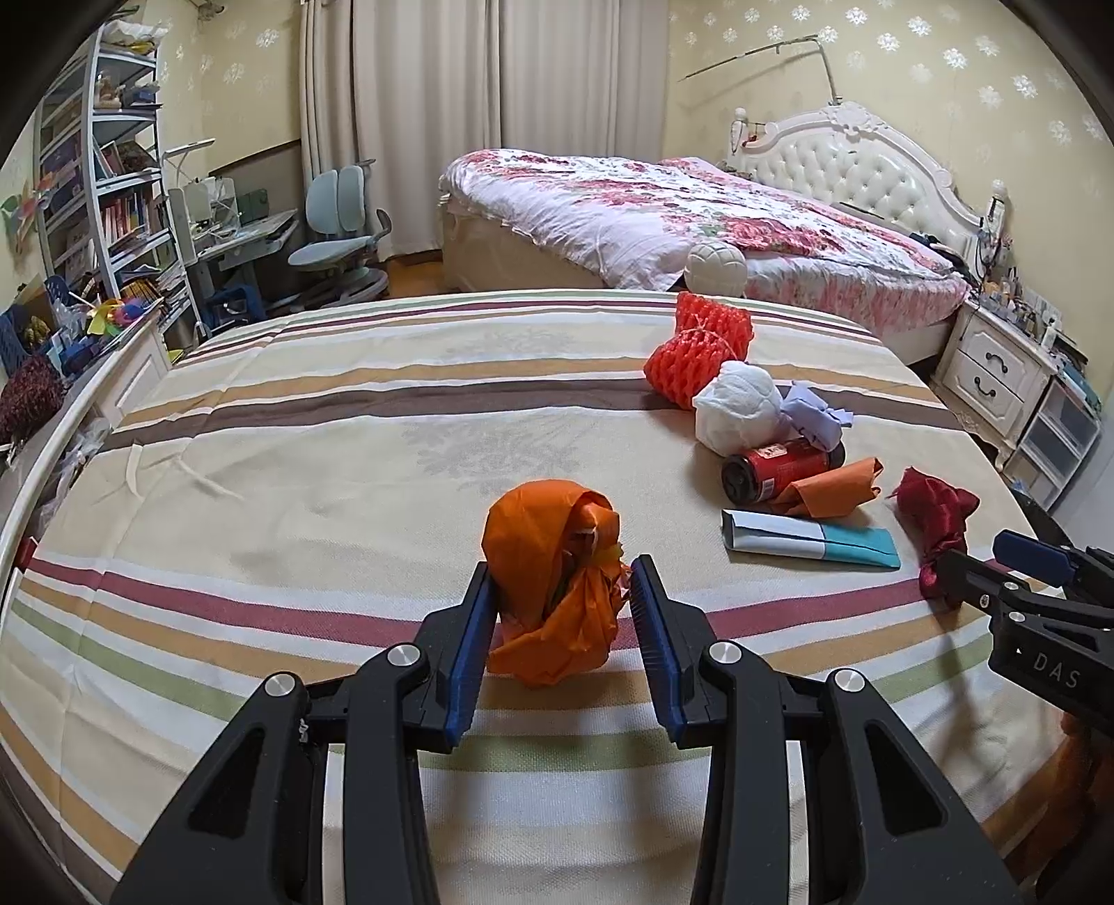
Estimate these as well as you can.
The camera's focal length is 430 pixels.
Would you mind estimating how wide the crumpled orange bag at (x=554, y=568) is? (Unit: cm) Use a full sentence. -> In reality, the crumpled orange bag at (x=554, y=568) is 3.4 centimeters wide.
Taking depth into account, what's the distance between the crumpled orange bag at (x=554, y=568) and the striped bedspread at (x=349, y=446)? (Unit: cm) Use a full sentence. -> The 3D distance between the crumpled orange bag at (x=554, y=568) and the striped bedspread at (x=349, y=446) comes to 15.8 centimeters.
depth from camera for the crumpled orange bag at (x=554, y=568)
(Unit: cm) Use a full sentence. -> The depth of the crumpled orange bag at (x=554, y=568) is 10.1 centimeters.
